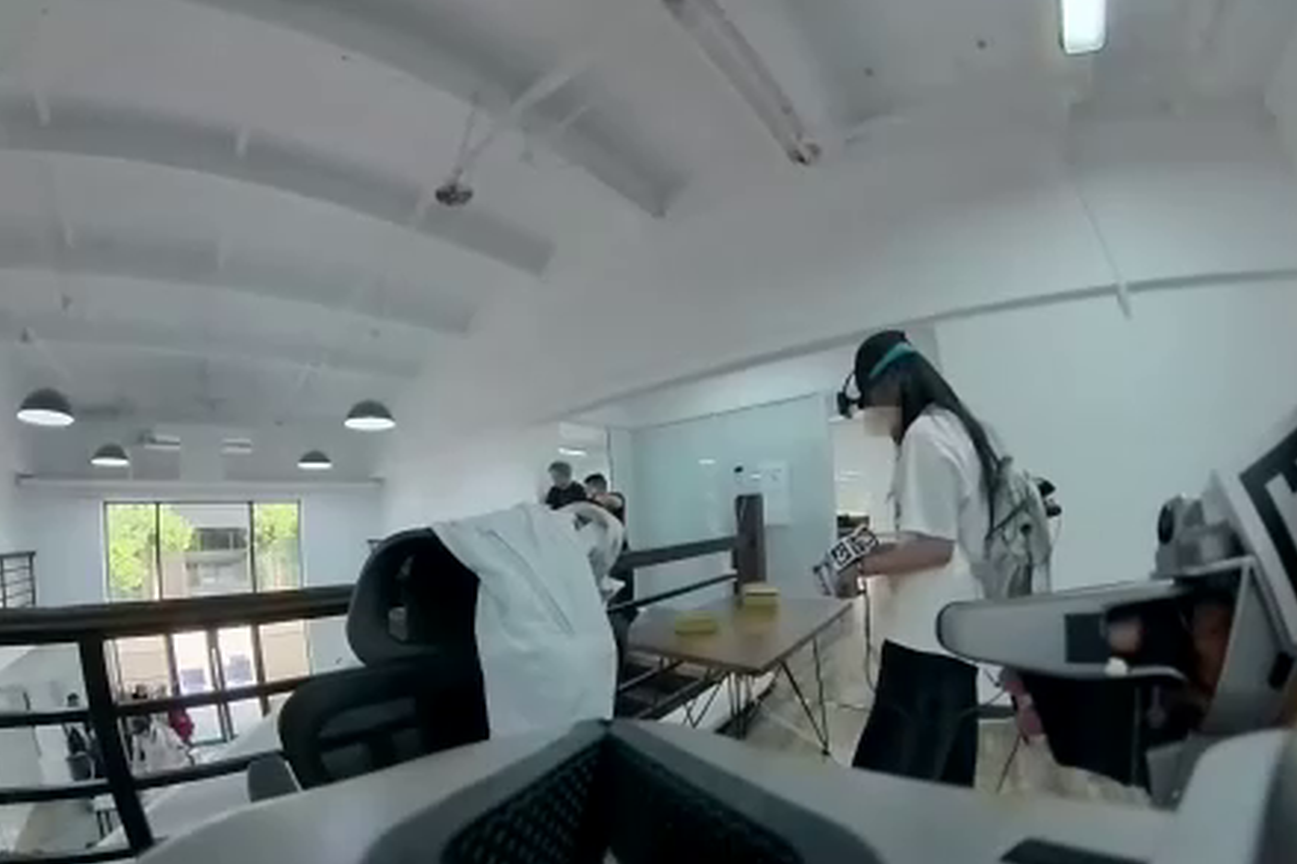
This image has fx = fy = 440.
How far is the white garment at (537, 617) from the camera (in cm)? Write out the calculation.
Real span ≈ 14.2 cm
Opposite edges: (475, 635), (603, 600)
Apparent span = √((603 − 475)² + (635 − 600)²) = 133 px
Distance from the camera = focal length × real span / apparent span = 440 × 14.2 / 133 = 47.0 cm
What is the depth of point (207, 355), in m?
4.09
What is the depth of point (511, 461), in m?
5.01
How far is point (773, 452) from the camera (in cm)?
463.5
